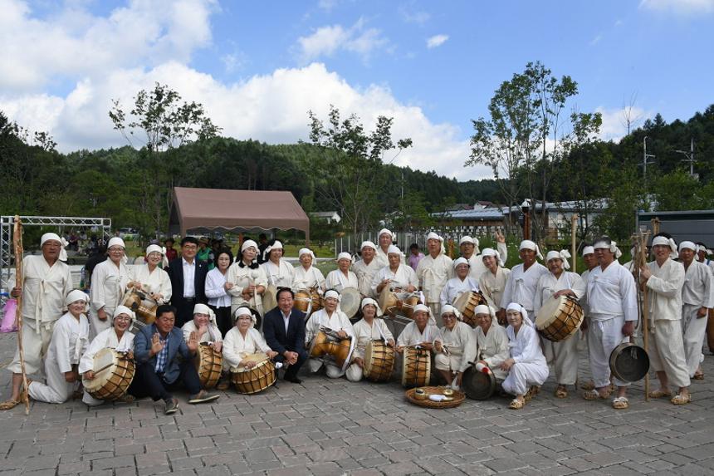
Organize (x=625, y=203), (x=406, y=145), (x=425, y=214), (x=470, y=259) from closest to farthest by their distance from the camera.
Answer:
(x=470, y=259) → (x=625, y=203) → (x=406, y=145) → (x=425, y=214)

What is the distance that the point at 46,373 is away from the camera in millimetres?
6168

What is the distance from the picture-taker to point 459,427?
5.34m

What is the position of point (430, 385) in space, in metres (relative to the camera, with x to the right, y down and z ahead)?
(0.89, 1.79, 6.88)

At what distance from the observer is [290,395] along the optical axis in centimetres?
655

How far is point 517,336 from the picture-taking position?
6.29 meters

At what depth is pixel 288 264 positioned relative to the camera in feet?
27.0

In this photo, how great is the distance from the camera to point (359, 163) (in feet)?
65.4

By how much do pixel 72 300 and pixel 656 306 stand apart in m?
6.36

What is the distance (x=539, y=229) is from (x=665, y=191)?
5317mm

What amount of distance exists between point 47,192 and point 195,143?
16749 millimetres

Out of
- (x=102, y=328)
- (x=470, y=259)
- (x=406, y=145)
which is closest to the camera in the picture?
(x=102, y=328)

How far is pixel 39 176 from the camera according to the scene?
33.6 metres

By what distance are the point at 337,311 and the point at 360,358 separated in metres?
0.68

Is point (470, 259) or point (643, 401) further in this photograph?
point (470, 259)

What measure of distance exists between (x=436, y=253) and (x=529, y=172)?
31.1 feet

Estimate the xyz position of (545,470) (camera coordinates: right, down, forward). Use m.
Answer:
(1.42, 1.75, 4.28)

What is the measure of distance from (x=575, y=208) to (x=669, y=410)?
11.8m

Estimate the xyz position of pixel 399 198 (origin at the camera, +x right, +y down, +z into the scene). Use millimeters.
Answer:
(2371, -2163, 31484)

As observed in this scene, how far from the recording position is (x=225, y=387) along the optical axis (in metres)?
6.75

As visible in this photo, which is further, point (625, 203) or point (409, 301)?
point (625, 203)

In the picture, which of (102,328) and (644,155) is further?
(644,155)

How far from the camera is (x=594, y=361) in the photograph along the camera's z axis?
6.32 meters
